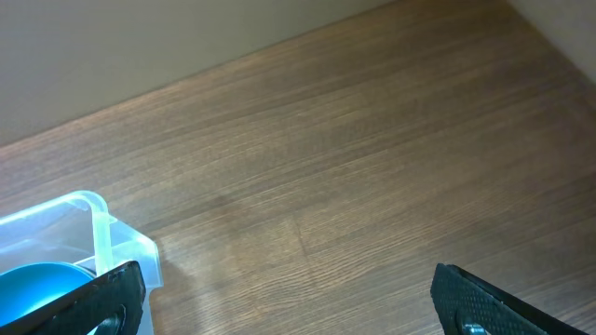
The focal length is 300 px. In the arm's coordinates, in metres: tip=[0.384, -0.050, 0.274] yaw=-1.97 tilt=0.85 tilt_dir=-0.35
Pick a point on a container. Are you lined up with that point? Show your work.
Container: at (65, 231)
Spot straight below the gripper: (308, 295)
Offset right in the image ≈ -0.255 m
Offset up in the image ≈ 0.059 m
Image right, in the arm's axes = (cos(yaw), sin(yaw)) = (cos(-1.97), sin(-1.97)) = (-0.389, -0.921)
Image up, in the arm's axes = (-sin(yaw), cos(yaw)) = (0.921, -0.389)
Move = offset right * image right + offset up * image up = -0.255 * (-0.389, -0.921) + 0.059 * (0.921, -0.389) = (0.154, 0.212) m
Goal = tip + move = (0.384, -0.050) + (0.154, 0.212) = (0.538, 0.162) m
Distance to move = sqrt(0.154^2 + 0.212^2) = 0.262 m
Lined up (within 0.02 m)? 0.262 >= 0.02, so no
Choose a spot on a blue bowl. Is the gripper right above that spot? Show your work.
Blue bowl: at (35, 283)
Spot straight below the gripper: (308, 295)
Offset right in the image ≈ -0.300 m
Offset up in the image ≈ 0.008 m
Image right, in the arm's axes = (cos(yaw), sin(yaw)) = (cos(-1.97), sin(-1.97)) = (-0.389, -0.921)
Image up, in the arm's axes = (-sin(yaw), cos(yaw)) = (0.921, -0.389)
Move = offset right * image right + offset up * image up = -0.300 * (-0.389, -0.921) + 0.008 * (0.921, -0.389) = (0.124, 0.273) m
Goal = tip + move = (0.384, -0.050) + (0.124, 0.273) = (0.508, 0.223) m
Distance to move = sqrt(0.124^2 + 0.273^2) = 0.300 m
Lined up (within 0.02 m)? 0.300 >= 0.02, so no
